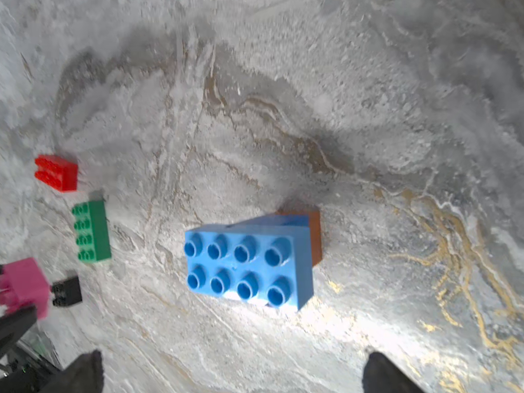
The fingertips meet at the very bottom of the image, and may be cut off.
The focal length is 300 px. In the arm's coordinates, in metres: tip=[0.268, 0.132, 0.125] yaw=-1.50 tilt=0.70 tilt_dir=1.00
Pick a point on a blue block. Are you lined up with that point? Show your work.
Blue block: pixel (250, 258)
Spot straight below the gripper: (340, 274)
Gap right in the image ≈ -0.018 m
Gap up in the image ≈ 0.023 m
Image right, in the arm's axes = (cos(yaw), sin(yaw)) = (cos(-1.50), sin(-1.50)) = (0.071, -0.997)
Image up, in the arm's axes = (-sin(yaw), cos(yaw)) = (0.997, 0.071)
Move = gap right × image right + gap up × image up = -0.018 × (0.071, -0.997) + 0.023 × (0.997, 0.071) = (0.022, 0.020) m
New position = tip + move = (0.268, 0.132) + (0.022, 0.020) = (0.290, 0.152) m
Distance to move = √(0.022² + 0.020²) = 0.030 m
Lined up (within 0.02 m)? 0.030 ≥ 0.02, so no
